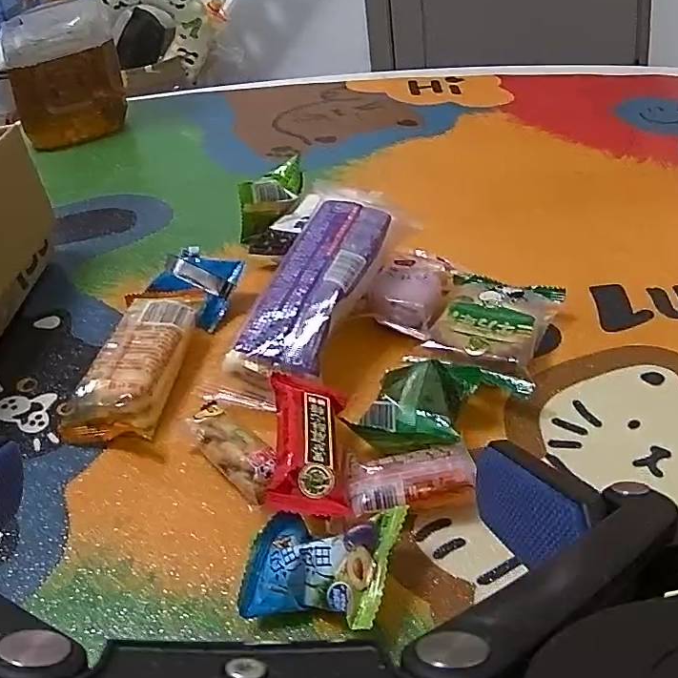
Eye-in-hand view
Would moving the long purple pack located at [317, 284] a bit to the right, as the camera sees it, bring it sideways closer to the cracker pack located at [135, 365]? No
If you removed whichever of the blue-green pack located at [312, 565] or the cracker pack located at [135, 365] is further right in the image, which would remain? The cracker pack
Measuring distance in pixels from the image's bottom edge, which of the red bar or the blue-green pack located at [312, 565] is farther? The red bar
